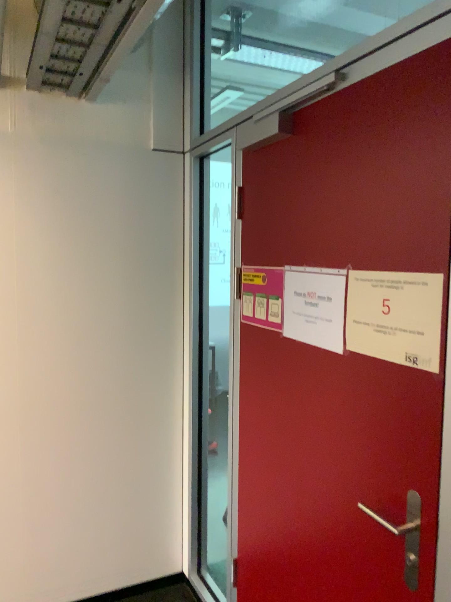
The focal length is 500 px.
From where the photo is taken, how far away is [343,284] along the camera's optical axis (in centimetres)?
133

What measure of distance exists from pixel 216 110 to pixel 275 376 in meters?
1.47

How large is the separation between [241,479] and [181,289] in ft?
3.02

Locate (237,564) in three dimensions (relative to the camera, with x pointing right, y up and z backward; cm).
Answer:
(5, -107, -197)

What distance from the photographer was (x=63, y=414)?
2217 millimetres

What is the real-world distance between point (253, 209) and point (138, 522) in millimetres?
1619

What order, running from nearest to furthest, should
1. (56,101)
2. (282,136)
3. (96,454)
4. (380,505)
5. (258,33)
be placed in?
(380,505), (282,136), (56,101), (96,454), (258,33)

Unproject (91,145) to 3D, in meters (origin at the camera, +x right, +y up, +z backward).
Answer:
(-0.59, 0.65, -2.20)

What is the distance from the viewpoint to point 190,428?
2.39m

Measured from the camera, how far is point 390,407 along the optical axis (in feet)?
3.88

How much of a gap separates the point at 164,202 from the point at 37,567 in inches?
68.3

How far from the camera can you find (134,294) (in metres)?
2.33

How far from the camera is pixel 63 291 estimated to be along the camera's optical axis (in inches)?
85.8

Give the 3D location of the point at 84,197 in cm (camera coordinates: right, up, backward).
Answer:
(-62, 43, -220)

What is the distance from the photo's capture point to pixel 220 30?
8.00ft

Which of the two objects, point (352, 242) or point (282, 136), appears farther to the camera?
point (282, 136)

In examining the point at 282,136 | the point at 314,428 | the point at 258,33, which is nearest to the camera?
the point at 314,428

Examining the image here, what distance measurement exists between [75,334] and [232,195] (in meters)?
0.94

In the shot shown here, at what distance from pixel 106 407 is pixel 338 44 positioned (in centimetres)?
270

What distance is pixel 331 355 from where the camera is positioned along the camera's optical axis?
4.53 feet

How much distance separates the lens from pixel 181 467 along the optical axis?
246cm

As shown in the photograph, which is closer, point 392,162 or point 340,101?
point 392,162

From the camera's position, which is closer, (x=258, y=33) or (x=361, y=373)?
(x=361, y=373)
